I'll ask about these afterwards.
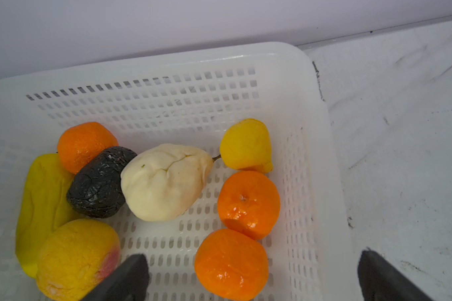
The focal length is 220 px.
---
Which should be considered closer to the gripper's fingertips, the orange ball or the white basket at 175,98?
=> The orange ball.
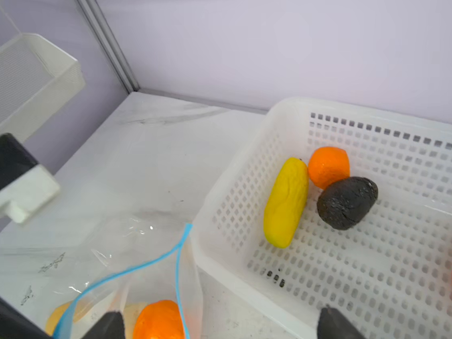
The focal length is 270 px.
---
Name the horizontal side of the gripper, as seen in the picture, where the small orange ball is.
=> Right.
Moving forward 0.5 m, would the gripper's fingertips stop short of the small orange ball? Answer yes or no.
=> No.
